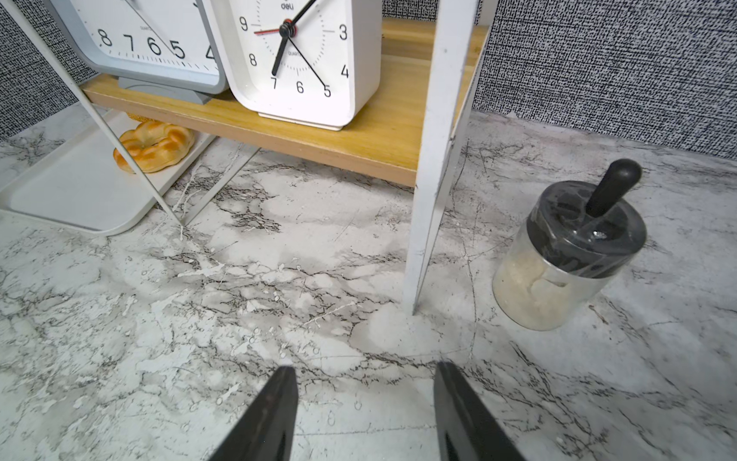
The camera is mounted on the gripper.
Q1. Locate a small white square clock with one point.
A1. (298, 44)

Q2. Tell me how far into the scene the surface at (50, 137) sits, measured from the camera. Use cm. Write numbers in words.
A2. forty-eight centimetres

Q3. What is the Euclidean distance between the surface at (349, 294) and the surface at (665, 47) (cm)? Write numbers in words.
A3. forty-nine centimetres

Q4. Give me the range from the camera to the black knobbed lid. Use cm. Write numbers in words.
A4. nineteen centimetres

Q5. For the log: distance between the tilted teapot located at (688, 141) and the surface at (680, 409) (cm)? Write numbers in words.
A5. not in frame

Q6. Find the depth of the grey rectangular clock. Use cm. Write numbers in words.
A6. nineteen centimetres

